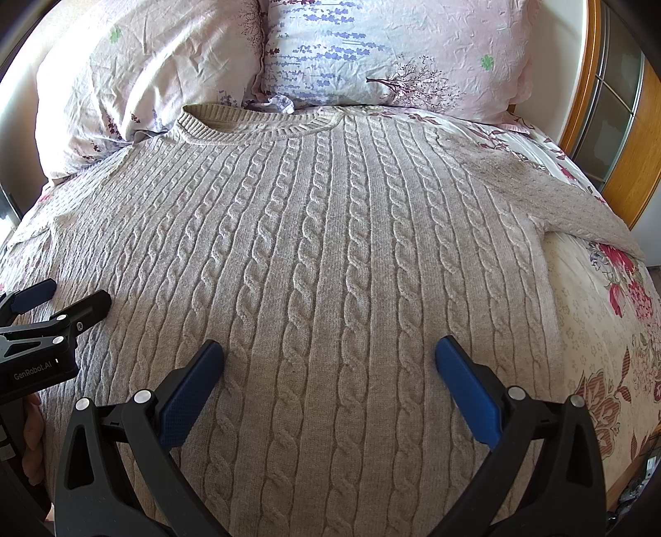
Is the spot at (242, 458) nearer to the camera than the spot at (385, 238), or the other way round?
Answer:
The spot at (242, 458).
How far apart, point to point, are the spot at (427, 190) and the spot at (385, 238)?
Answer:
2.7in.
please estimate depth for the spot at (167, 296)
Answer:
5.0in.
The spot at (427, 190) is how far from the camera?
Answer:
7.1in.
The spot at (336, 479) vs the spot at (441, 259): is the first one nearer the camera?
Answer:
Yes.
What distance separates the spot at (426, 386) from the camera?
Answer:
3.9in.
